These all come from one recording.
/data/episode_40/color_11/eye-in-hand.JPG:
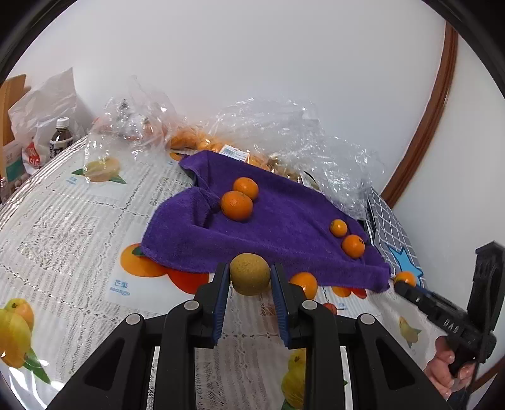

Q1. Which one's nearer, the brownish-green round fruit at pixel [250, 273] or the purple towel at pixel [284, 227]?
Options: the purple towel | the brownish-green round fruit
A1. the brownish-green round fruit

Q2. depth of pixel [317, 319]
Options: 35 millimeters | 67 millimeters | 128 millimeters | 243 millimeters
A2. 67 millimeters

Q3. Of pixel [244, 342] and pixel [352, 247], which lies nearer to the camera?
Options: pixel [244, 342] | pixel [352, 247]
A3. pixel [244, 342]

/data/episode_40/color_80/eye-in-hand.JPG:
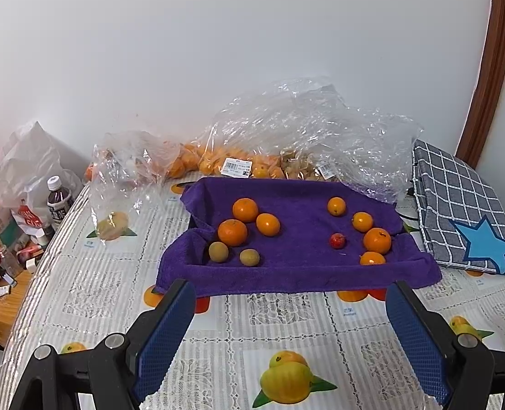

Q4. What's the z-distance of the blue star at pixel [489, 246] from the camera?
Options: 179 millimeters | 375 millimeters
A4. 375 millimeters

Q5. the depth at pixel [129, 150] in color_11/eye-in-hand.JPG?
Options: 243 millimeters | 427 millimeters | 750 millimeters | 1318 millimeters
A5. 243 millimeters

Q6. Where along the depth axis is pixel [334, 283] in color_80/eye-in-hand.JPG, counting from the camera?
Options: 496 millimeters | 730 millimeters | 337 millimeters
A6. 337 millimeters

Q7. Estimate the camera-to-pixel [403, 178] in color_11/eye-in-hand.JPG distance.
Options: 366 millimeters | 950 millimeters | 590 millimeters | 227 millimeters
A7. 590 millimeters

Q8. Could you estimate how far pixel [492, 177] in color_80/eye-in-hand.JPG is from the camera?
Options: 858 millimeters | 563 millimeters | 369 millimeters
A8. 563 millimeters

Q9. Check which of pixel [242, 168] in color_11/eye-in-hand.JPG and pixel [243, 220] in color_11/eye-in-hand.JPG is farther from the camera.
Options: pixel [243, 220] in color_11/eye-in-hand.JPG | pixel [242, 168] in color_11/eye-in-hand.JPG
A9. pixel [242, 168] in color_11/eye-in-hand.JPG

